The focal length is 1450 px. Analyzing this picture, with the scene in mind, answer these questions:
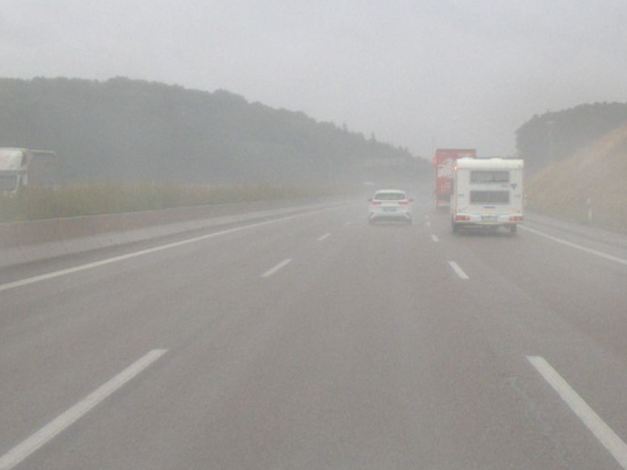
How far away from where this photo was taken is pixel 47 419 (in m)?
10.1

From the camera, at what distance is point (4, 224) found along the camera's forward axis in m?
28.6

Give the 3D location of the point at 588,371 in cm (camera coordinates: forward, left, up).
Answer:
(1225, -233, -110)

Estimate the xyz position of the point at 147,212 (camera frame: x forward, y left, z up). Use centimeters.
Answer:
(4369, 493, 67)

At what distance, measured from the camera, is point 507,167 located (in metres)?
47.0

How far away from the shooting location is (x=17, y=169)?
7239cm

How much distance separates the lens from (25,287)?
75.6ft

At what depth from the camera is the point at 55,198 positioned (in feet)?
113

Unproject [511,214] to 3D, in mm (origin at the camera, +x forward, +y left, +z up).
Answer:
(47025, -6445, 621)

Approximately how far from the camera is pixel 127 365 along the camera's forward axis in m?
13.0

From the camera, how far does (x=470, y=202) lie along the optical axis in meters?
47.1

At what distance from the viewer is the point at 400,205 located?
194 ft
